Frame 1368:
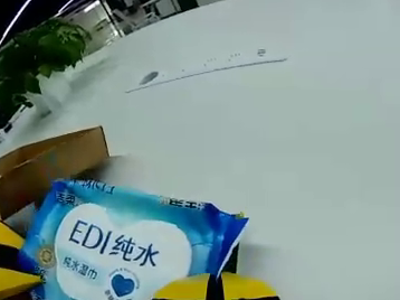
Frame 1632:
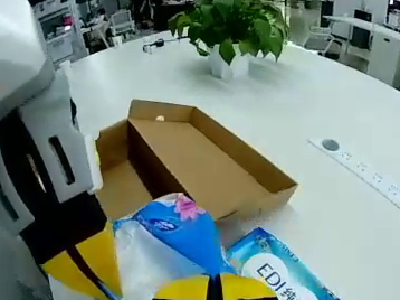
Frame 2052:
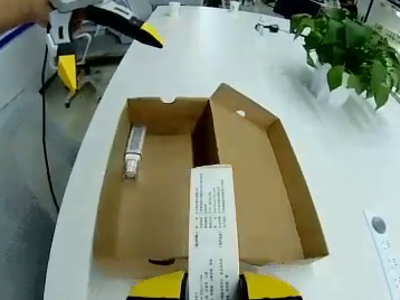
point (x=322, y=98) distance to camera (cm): 64.9
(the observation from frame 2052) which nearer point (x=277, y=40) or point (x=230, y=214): point (x=230, y=214)
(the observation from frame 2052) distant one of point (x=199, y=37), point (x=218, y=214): point (x=199, y=37)
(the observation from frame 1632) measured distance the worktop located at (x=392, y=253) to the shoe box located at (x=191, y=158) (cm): 36.3
